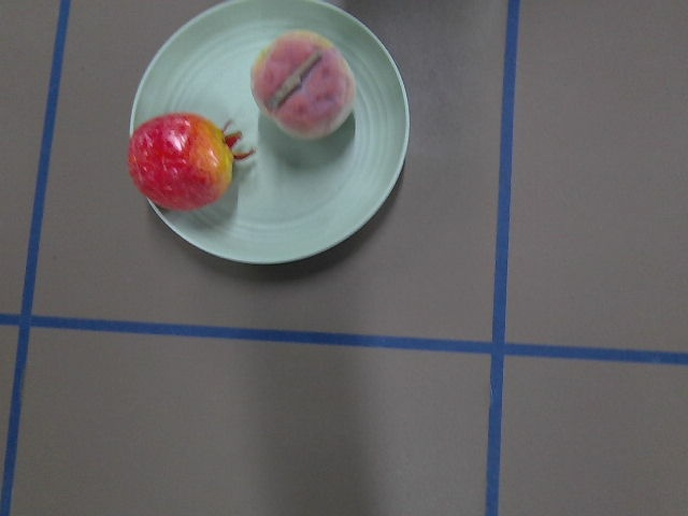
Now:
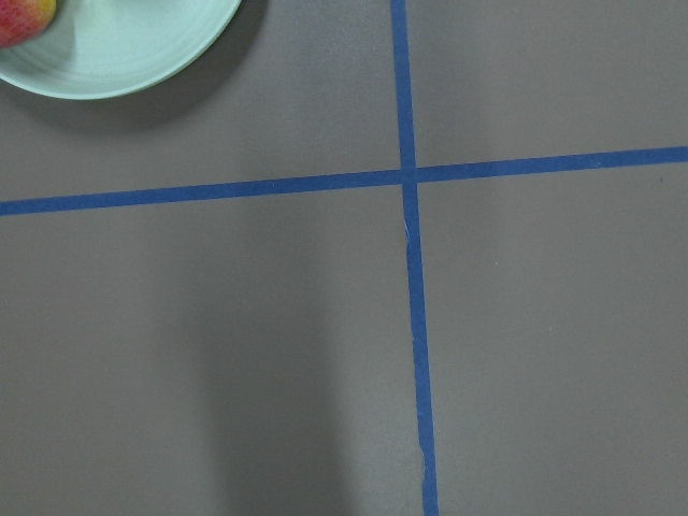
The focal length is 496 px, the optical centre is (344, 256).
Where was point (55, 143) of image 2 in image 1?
[207, 282]
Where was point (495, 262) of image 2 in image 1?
[561, 430]
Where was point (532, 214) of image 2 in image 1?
[596, 394]
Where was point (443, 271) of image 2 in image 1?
[517, 431]
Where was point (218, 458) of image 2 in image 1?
out of view
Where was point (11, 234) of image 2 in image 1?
[159, 353]
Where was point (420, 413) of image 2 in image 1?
out of view
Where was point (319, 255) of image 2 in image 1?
[416, 404]
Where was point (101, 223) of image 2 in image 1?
[237, 353]
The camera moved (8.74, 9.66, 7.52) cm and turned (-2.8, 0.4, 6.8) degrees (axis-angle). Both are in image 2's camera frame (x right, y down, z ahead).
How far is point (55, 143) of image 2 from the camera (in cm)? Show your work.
In image 1: (207, 282)
Lens distortion: small
Without the rotation = (207, 282) rotated by (2.8, -0.4, -6.8) degrees = (206, 274)
Shift in x = 206 − 55 = 151 px
Pixels from centre = 206 − 344 = -138 px
Depth = (focal length × move right − pixels from centre × move ahead) / shift = (496 × 8.74 − (-138) × 7.52) / 151 = (4335.04 − (-1037.76)) / 151 = 5372.8 / 151 = 35.6 cm
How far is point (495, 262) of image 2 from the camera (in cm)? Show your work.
In image 1: (561, 430)
Lens distortion: small
Without the rotation = (561, 430) rotated by (2.8, -0.4, -6.8) degrees = (571, 377)
Shift in y = 377 − 262 = 115 px
Pixels from centre = 377 − 256 = 121 px
Depth = (focal length × move down − pixels from centre × move ahead) / shift = (496 × 9.66 − 121 × 7.52) / 115 = (4791.36 − 909.92) / 115 = 3881.44 / 115 = 33.8 cm
